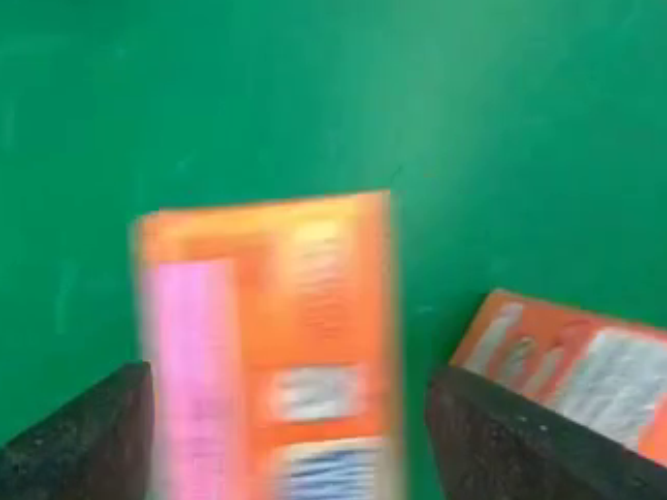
When you look at this photo, can you tell me which of the two, the surface at column 434, row 203 or the surface at column 250, row 372, is positioned farther away from the camera that took it? Return JSON.

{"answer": "surface at column 434, row 203"}

camera distance: the surface at column 300, row 178 less than the surface at column 213, row 271? Return JSON.

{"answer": false}

So how far is the surface at column 213, row 271 from the surface at column 434, row 203 (meters)? Return JSON.

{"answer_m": 0.148}

